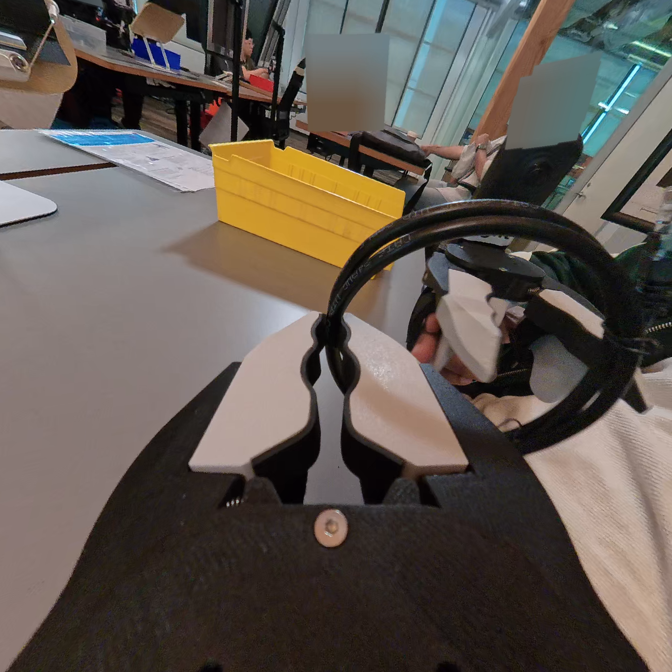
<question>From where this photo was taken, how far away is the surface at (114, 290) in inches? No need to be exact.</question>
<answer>Approximately 11 inches</answer>
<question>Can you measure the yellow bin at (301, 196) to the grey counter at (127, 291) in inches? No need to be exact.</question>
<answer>Approximately 10 inches</answer>
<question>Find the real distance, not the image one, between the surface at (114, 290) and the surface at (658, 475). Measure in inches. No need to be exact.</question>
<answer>Approximately 18 inches</answer>
